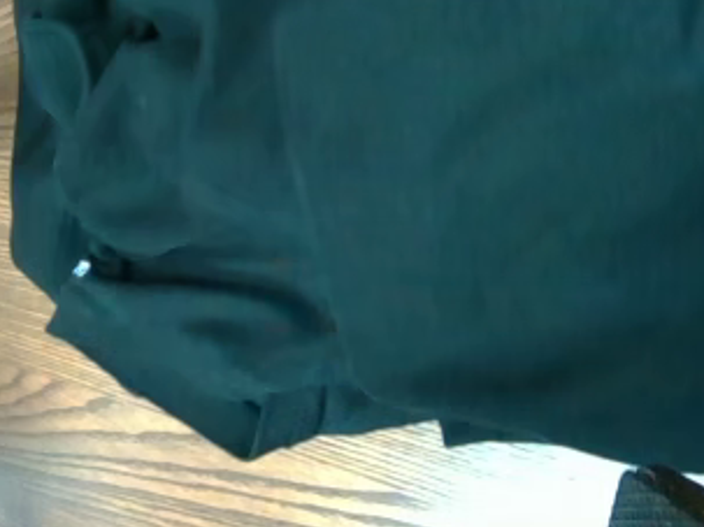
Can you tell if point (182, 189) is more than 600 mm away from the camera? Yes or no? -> no
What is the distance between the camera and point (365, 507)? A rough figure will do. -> 322 mm
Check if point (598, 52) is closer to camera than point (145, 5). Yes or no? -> yes
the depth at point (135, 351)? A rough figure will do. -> 313 mm
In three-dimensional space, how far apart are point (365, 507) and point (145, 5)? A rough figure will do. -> 223 mm
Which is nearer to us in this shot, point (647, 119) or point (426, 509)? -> point (647, 119)
